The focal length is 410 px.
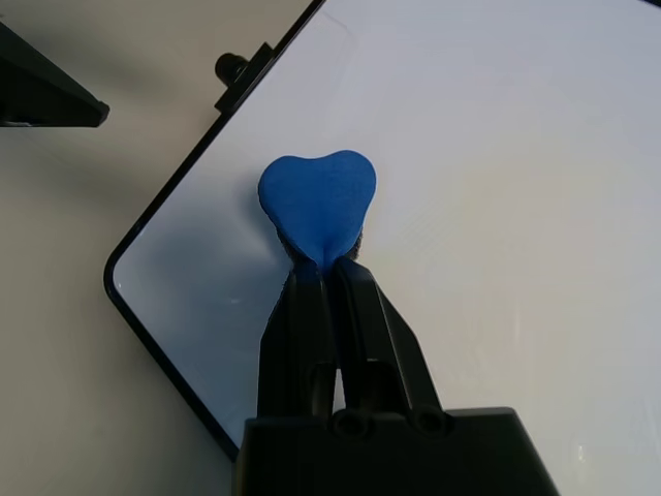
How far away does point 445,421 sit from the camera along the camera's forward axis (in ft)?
0.23

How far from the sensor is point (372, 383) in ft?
0.27

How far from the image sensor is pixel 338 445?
2.52 inches

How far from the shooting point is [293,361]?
0.08 m

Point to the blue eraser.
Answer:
(318, 202)

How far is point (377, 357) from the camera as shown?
8.1cm

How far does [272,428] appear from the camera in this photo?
64 mm

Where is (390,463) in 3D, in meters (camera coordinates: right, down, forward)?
(0.010, 0.032, 0.061)

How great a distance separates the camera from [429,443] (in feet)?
0.21

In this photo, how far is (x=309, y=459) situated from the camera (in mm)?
62

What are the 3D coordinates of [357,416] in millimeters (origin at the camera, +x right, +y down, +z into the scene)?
(6, 28, 68)
